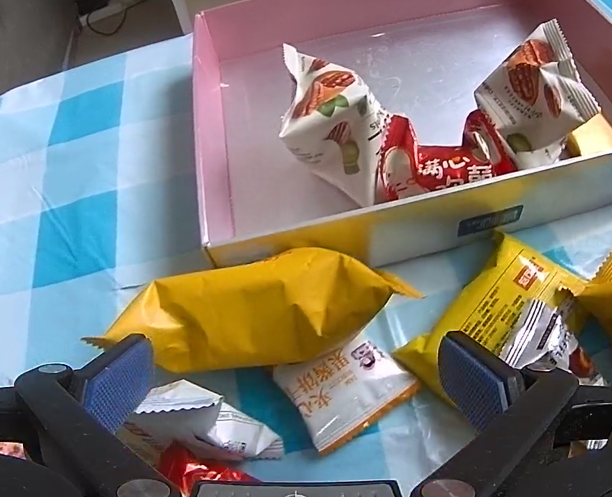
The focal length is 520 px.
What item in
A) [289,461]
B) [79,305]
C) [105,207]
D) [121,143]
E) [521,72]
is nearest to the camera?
[289,461]

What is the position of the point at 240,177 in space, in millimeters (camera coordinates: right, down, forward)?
(-38, -41, 295)

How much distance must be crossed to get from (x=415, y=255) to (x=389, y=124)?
6.5 cm

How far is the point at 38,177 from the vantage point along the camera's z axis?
0.319 m

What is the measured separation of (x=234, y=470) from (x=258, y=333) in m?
0.055

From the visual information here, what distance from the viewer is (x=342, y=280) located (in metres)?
0.182

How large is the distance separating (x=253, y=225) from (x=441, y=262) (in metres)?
0.100

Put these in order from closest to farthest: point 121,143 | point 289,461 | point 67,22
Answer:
point 289,461 → point 121,143 → point 67,22

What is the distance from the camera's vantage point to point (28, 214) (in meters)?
0.303

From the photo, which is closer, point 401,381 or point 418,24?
point 401,381

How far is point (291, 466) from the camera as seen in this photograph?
20.5cm

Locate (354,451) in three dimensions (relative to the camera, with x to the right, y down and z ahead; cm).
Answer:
(2.0, 8.5, 20.6)

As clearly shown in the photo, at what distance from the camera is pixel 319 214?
272mm

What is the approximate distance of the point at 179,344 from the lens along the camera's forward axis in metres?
0.192

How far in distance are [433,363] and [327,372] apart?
44mm

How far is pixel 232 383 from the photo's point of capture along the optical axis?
0.229 meters

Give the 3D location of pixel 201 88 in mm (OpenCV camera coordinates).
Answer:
(-60, -92, 287)

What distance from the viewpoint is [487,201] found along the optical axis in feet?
0.721

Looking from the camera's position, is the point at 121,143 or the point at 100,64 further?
the point at 100,64

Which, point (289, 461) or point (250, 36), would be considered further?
point (250, 36)

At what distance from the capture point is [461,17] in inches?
13.73

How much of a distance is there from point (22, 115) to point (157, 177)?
0.159 meters

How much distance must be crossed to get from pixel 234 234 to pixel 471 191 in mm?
123
